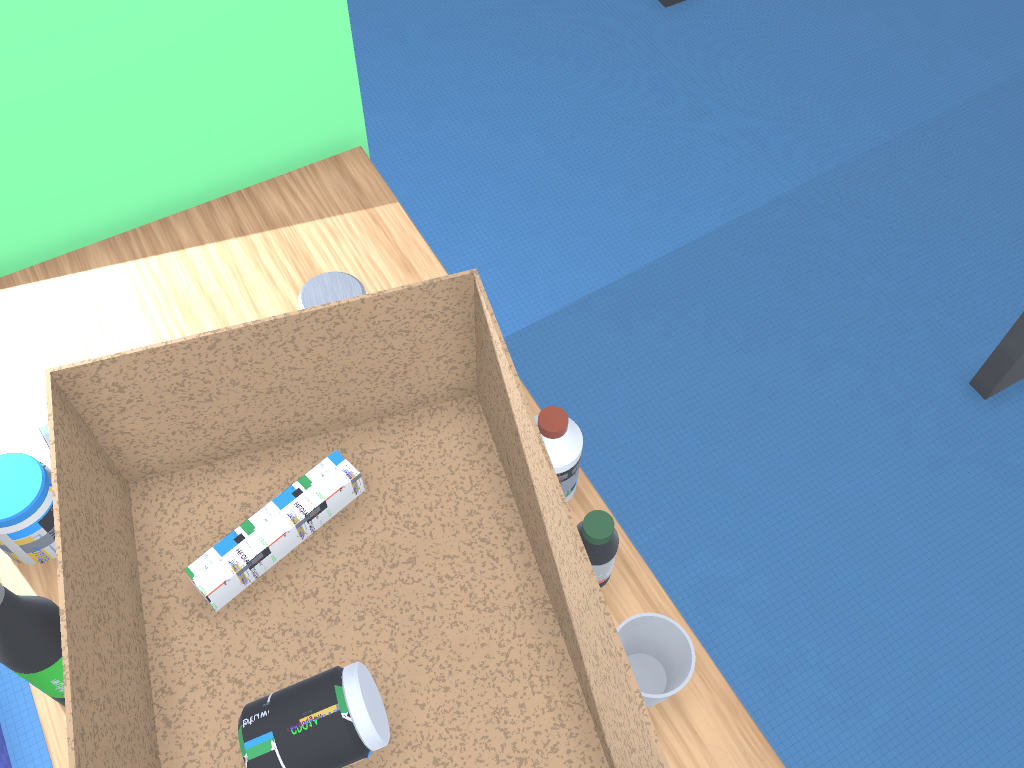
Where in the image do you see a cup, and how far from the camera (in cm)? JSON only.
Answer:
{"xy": [657, 655], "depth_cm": 91.8}

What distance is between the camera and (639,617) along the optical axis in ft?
2.856

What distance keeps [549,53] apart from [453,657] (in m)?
2.015

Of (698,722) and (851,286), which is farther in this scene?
(851,286)

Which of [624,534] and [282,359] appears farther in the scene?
[624,534]

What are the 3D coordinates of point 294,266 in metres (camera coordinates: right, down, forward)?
(-0.275, -0.149, 1.195)

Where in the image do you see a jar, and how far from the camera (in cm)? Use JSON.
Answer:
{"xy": [316, 722], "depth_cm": 79.7}

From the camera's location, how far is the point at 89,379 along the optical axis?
0.862 m

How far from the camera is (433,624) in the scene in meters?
0.940

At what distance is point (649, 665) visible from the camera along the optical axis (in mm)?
920

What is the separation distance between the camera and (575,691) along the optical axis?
0.906m

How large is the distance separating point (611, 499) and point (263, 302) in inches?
35.11

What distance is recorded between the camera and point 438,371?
1027mm

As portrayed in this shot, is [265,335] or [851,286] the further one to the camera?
[851,286]

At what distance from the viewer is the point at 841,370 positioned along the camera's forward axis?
6.569 feet

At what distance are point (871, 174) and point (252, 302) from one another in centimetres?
172.5

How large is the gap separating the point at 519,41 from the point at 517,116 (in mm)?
302

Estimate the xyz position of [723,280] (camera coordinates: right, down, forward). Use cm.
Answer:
(47.7, -23.4, 213.3)

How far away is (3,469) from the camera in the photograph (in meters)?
0.919
